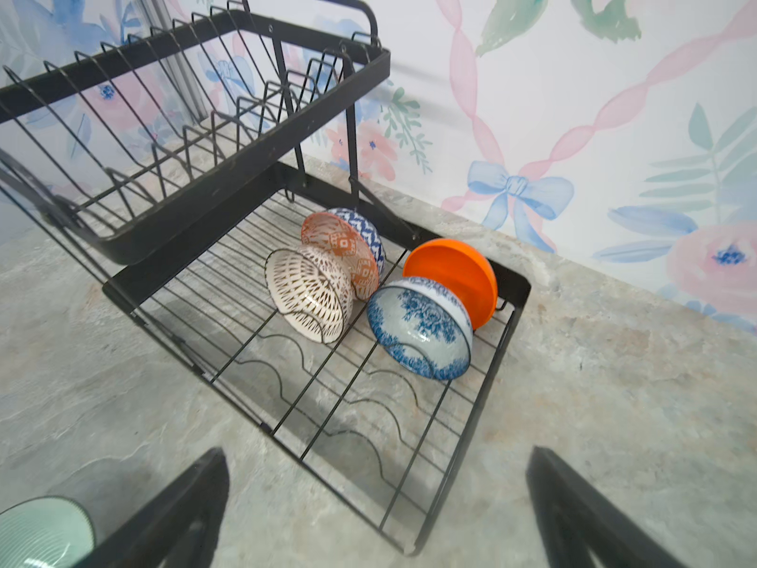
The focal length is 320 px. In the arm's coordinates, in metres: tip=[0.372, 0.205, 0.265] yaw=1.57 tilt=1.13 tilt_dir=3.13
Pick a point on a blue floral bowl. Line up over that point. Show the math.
Blue floral bowl: at (418, 316)
Going straight down, the gripper lands at: (370, 523)
Gap right in the image ≈ 0.053 m
Gap up in the image ≈ 0.186 m
Image right, in the arm's axes = (cos(yaw), sin(yaw)) = (cos(1.57), sin(1.57)) = (0.001, 1.000)
Image up, in the arm's axes = (-sin(yaw), cos(yaw)) = (-1.000, 0.001)
Move = gap right * image right + gap up * image up = 0.053 * (0.001, 1.000) + 0.186 * (-1.000, 0.001) = (-0.186, 0.053) m
Goal = tip + move = (0.372, 0.205) + (-0.186, 0.053) = (0.186, 0.258) m
Distance to move = sqrt((-0.186)^2 + 0.053^2) = 0.193 m
Already lined up (within 0.02 m)? 0.193 >= 0.02, so no
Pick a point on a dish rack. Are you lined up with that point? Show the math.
Dish rack: at (180, 217)
Going straight down, the gripper lands at: (370, 523)
Gap right in the image ≈ -0.106 m
Gap up in the image ≈ 0.116 m
Image right, in the arm's axes = (cos(yaw), sin(yaw)) = (cos(1.57), sin(1.57)) = (0.001, 1.000)
Image up, in the arm's axes = (-sin(yaw), cos(yaw)) = (-1.000, 0.001)
Move = gap right * image right + gap up * image up = -0.106 * (0.001, 1.000) + 0.116 * (-1.000, 0.001) = (-0.116, -0.106) m
Goal = tip + move = (0.372, 0.205) + (-0.116, -0.106) = (0.256, 0.099) m
Distance to move = sqrt((-0.116)^2 + (-0.106)^2) = 0.157 m
Lined up (within 0.02 m)? 0.157 >= 0.02, so no
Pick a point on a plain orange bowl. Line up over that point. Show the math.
Plain orange bowl: at (446, 261)
Going straight down, the gripper lands at: (370, 523)
Gap right in the image ≈ 0.083 m
Gap up in the image ≈ 0.223 m
Image right, in the arm's axes = (cos(yaw), sin(yaw)) = (cos(1.57), sin(1.57)) = (0.001, 1.000)
Image up, in the arm's axes = (-sin(yaw), cos(yaw)) = (-1.000, 0.001)
Move = gap right * image right + gap up * image up = 0.083 * (0.001, 1.000) + 0.223 * (-1.000, 0.001) = (-0.223, 0.083) m
Goal = tip + move = (0.372, 0.205) + (-0.223, 0.083) = (0.149, 0.288) m
Distance to move = sqrt((-0.223)^2 + 0.083^2) = 0.238 m
Already lined up (within 0.02 m)? 0.238 >= 0.02, so no
